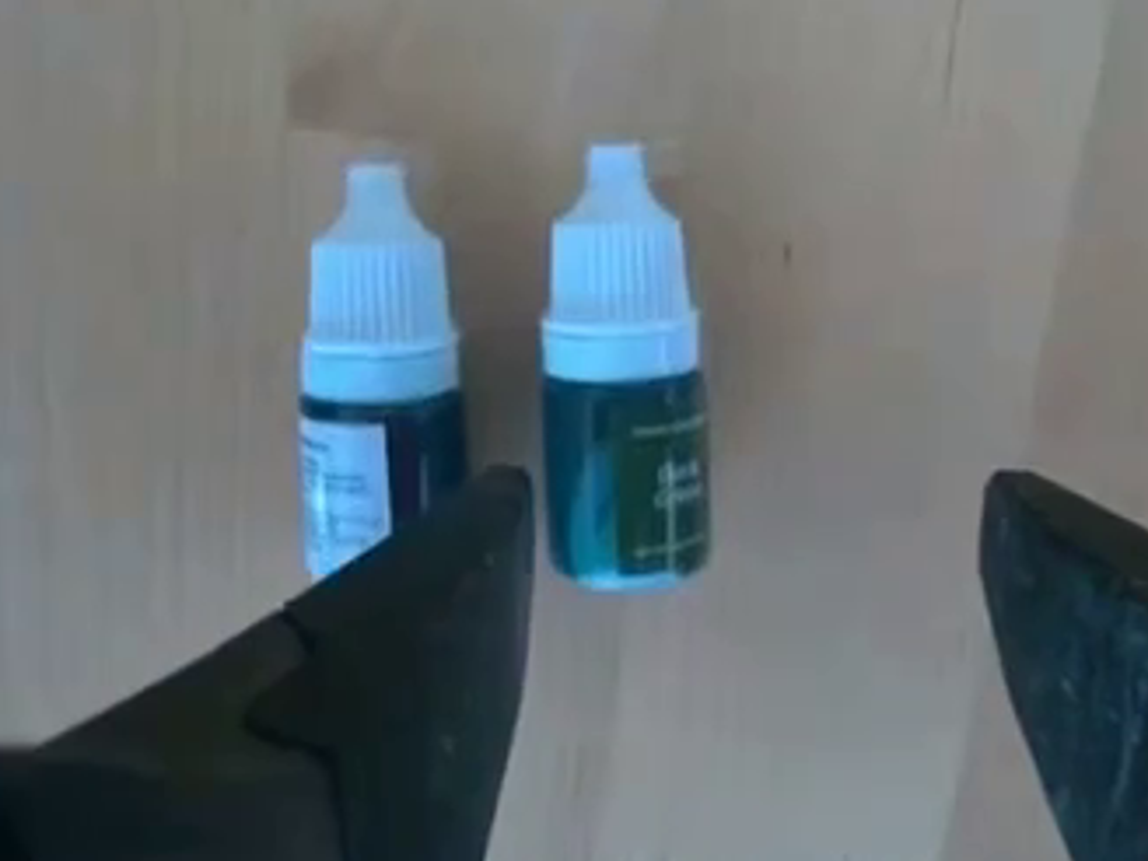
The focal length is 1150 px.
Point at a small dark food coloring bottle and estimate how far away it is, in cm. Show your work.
Position in the image: (621, 334)
Edges: (626, 145), (626, 589)
Apparent size = 589 - 145 = 444 px
Actual size: about 5.0 cm
Depth = focal length * actual size / apparent size = 1150 * 5.0 / 444 = 13.0 cm
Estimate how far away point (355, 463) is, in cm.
12.3
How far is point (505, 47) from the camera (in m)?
0.133
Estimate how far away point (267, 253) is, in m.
0.136
